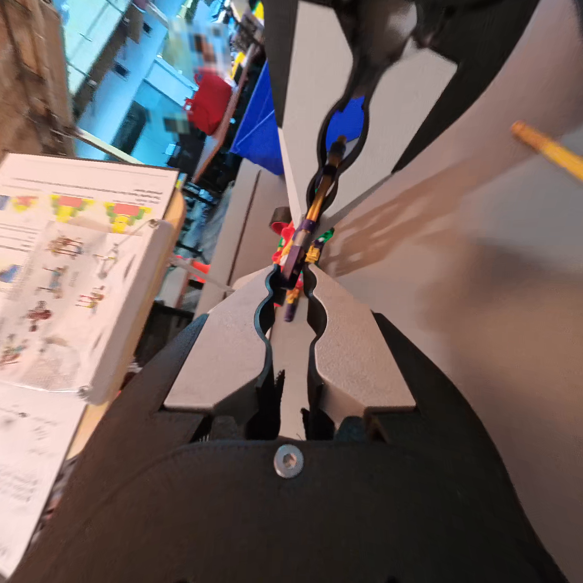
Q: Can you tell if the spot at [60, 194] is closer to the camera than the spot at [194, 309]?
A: Yes
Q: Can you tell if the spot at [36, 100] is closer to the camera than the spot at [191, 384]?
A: No
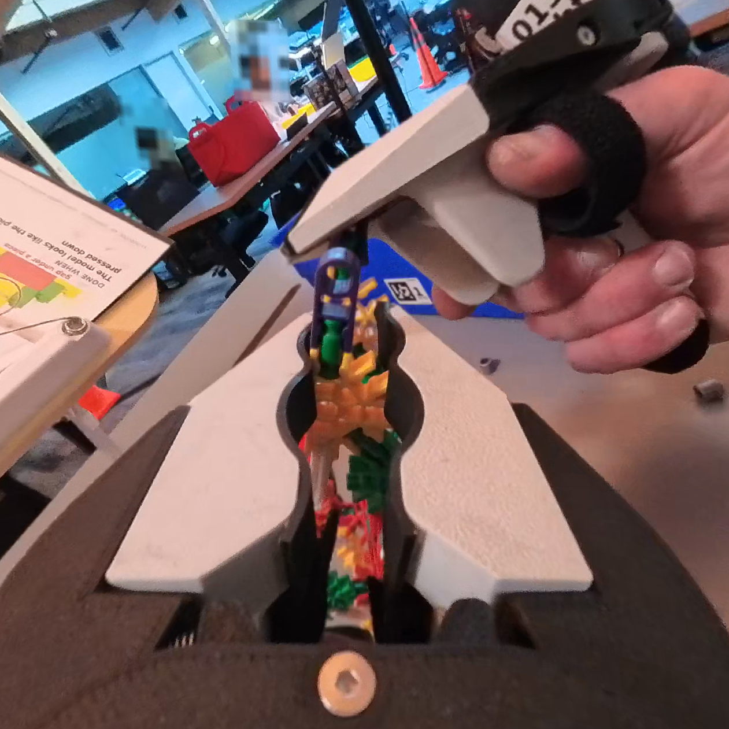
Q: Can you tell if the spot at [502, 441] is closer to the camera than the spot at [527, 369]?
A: Yes
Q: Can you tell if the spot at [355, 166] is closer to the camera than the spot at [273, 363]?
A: No
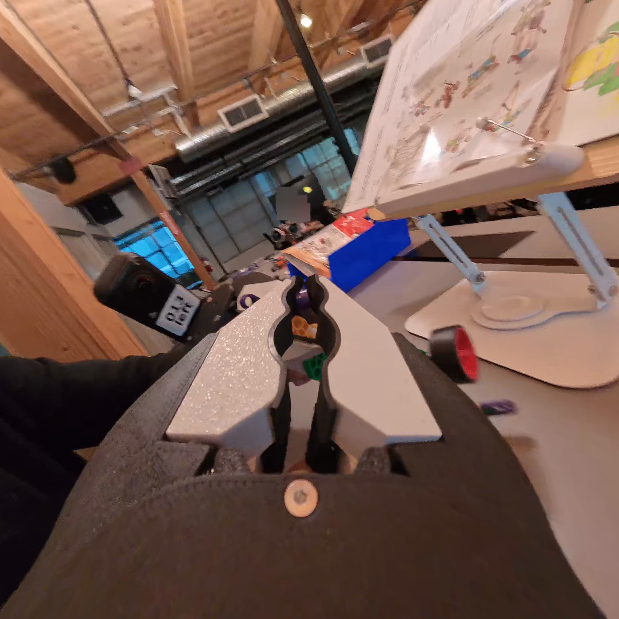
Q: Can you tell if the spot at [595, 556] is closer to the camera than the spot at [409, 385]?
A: No
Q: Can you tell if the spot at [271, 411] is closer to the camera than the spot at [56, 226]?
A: Yes
